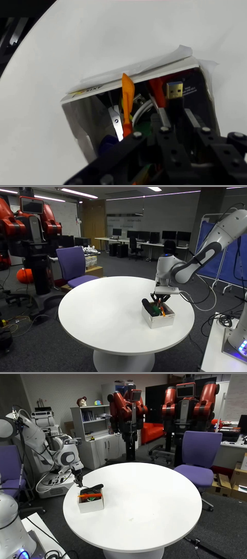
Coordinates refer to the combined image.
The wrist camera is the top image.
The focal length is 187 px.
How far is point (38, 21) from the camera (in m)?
0.288
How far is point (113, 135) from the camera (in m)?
0.321
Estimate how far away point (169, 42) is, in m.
0.298
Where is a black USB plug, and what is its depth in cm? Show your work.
Location: (174, 92)
Edges: (175, 82), (175, 122)
Span in pixels = 122 - 82 = 40 px
Physical span ≈ 3.5 cm
Distance from the camera = focal length * physical span / span in pixels = 187 * 3.5 / 40 = 16.4 cm
